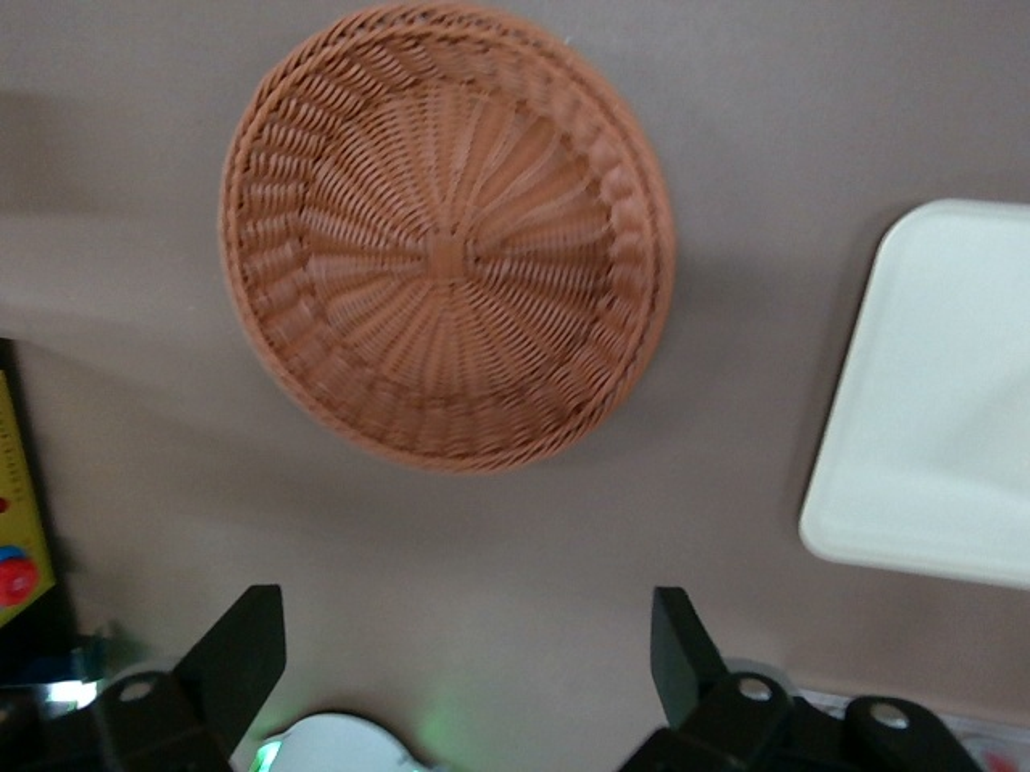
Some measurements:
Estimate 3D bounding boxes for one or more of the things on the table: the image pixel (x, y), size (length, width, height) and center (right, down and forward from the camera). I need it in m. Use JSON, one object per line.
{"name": "brown wicker basket", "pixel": [448, 237], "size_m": [0.280, 0.280, 0.059], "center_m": [-0.044, -0.085, 0.417]}

